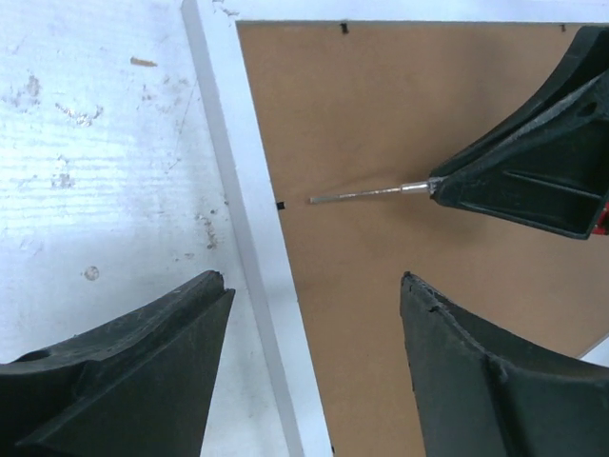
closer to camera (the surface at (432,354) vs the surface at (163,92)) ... the surface at (432,354)
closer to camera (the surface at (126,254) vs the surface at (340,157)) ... the surface at (126,254)
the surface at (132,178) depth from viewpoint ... 215 mm
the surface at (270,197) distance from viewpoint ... 225 mm
